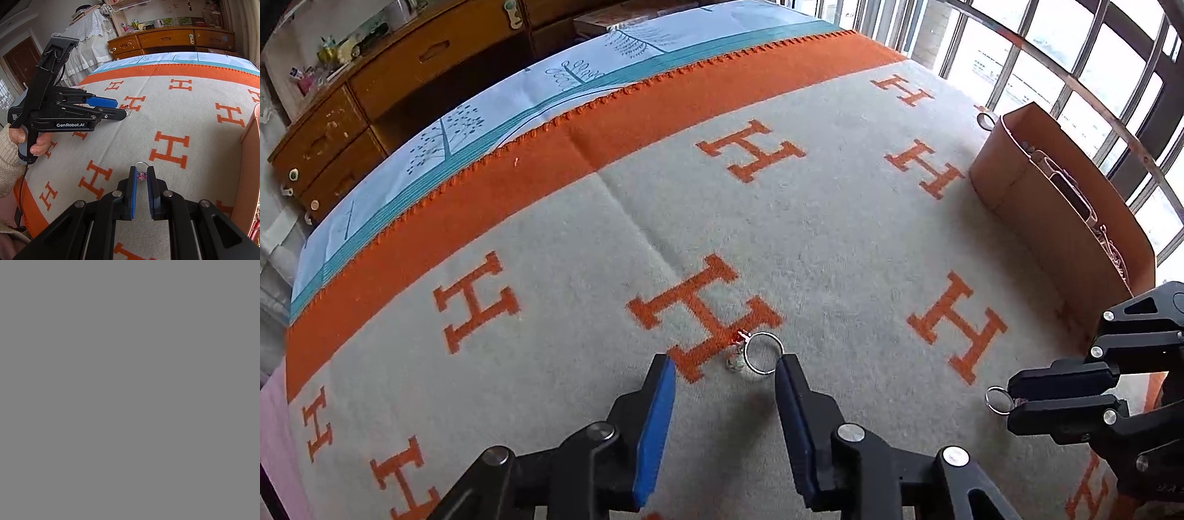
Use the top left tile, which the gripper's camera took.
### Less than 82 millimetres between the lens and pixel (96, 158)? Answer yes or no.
No.

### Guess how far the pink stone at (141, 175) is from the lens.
126 millimetres.

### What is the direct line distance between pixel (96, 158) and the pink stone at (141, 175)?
79 millimetres.

